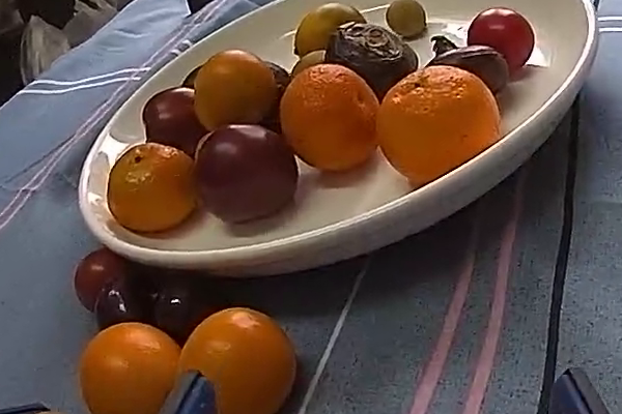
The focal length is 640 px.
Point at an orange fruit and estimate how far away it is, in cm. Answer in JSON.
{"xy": [436, 118], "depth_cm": 22.1}
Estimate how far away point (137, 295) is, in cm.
22.2
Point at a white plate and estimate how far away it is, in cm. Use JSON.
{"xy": [328, 230], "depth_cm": 19.5}
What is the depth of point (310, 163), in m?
0.257
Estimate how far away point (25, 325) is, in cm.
26.6
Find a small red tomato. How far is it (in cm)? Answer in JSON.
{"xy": [500, 29], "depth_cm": 27.8}
